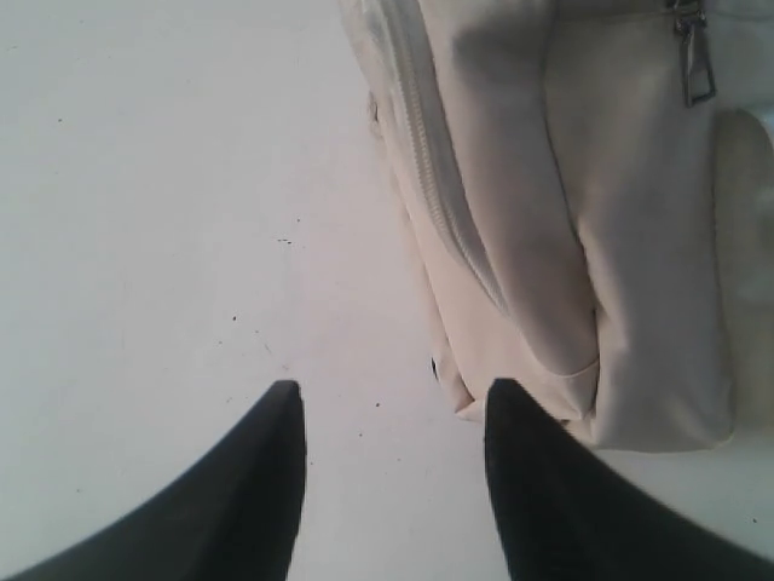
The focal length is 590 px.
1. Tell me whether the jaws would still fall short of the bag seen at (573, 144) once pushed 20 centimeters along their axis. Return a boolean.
false
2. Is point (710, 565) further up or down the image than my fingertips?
down
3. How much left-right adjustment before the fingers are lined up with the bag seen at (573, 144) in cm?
right by 6.2
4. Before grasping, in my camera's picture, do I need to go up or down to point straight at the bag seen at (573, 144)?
up
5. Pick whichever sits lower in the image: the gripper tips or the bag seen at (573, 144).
the gripper tips
